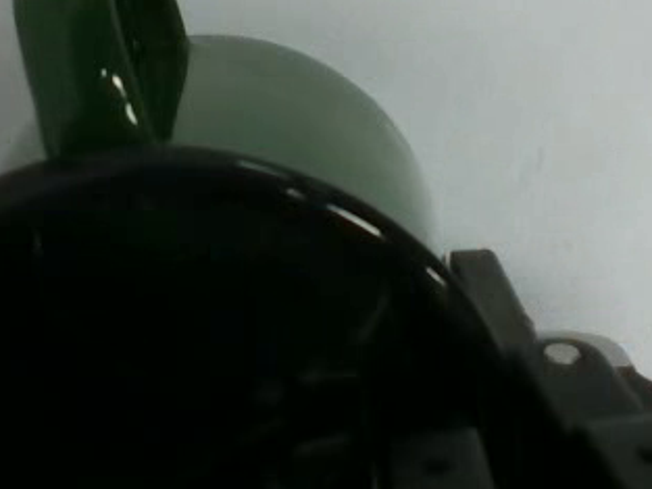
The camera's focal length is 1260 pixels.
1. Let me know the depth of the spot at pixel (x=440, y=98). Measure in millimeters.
264 millimeters
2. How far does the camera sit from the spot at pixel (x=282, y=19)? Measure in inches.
10.3 inches
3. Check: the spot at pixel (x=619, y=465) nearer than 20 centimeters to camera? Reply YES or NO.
YES
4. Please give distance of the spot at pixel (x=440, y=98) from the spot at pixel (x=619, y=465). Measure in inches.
6.0 inches
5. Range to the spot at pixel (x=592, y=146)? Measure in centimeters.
26.6 centimeters
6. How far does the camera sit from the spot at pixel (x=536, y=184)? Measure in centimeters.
26.6 centimeters
